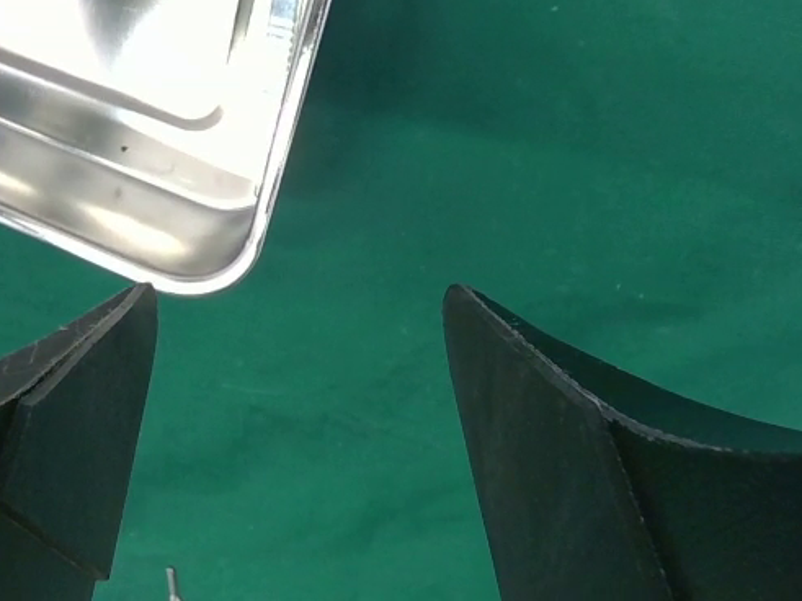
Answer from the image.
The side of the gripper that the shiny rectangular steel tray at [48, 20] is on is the left.
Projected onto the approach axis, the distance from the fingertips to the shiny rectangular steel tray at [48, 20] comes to 4.3 inches.
